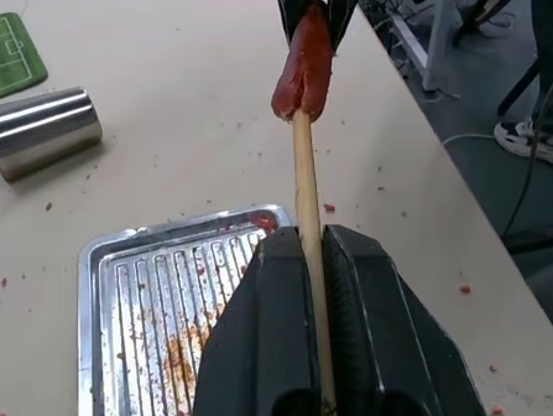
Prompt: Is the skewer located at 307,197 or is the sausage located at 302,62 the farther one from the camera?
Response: sausage

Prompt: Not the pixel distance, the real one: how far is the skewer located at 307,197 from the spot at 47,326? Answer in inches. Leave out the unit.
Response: 9.5

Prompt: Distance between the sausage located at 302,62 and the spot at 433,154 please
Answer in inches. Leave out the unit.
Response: 8.9

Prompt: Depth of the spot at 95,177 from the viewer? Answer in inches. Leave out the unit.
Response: 15.0

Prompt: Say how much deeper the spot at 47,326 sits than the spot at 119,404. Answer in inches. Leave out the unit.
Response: 1.7

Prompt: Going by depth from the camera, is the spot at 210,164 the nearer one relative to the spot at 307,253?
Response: No

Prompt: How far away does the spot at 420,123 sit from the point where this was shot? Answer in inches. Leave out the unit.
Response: 15.1

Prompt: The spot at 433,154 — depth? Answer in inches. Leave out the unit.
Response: 13.9

